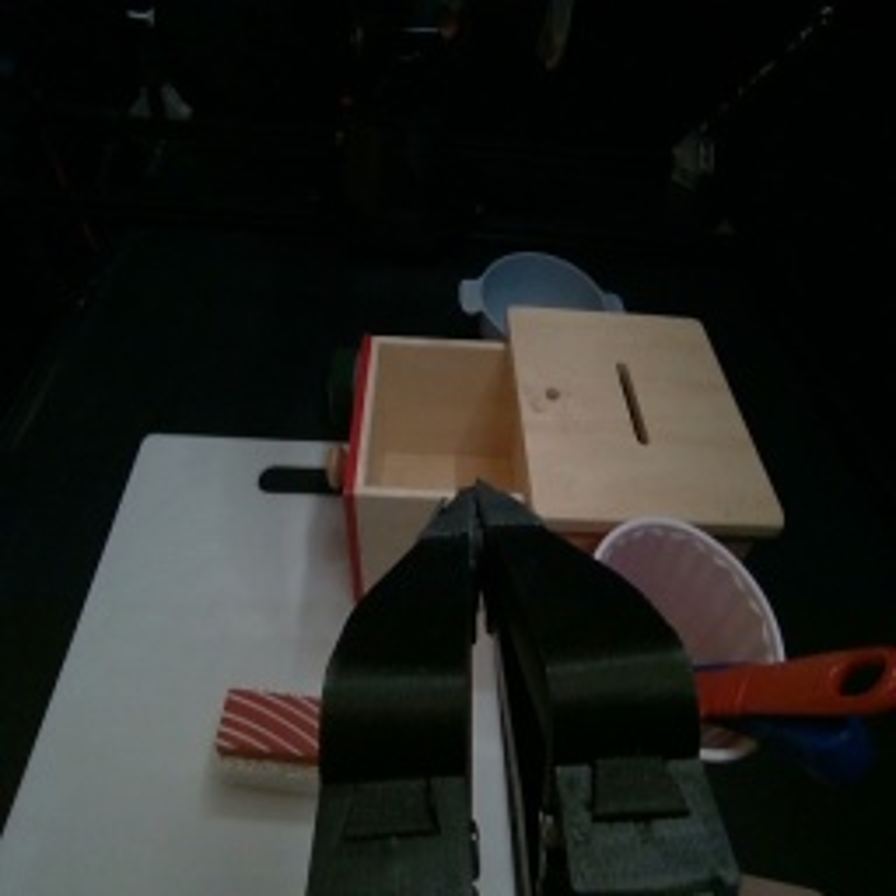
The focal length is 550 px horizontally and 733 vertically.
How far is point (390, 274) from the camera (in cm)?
68.5
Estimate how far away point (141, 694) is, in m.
0.357
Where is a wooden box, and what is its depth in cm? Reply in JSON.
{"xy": [596, 421], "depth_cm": 37.8}
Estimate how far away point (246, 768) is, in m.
0.326
